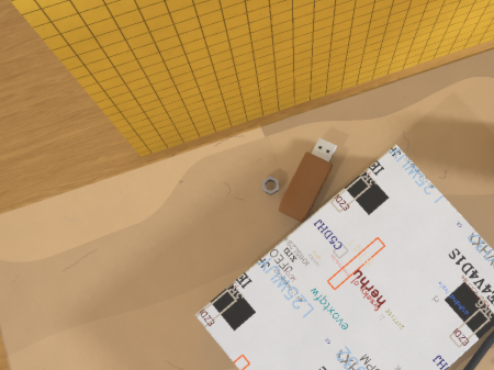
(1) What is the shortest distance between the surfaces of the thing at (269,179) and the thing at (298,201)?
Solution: Around 0.5 centimetres
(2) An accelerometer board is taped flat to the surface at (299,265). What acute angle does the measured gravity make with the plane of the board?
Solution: Around 90 degrees
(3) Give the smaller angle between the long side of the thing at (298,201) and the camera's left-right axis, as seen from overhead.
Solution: Around 63 degrees
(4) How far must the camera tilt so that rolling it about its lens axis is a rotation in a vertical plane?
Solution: Around 77 degrees
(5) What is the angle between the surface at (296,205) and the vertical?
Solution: Around 87 degrees
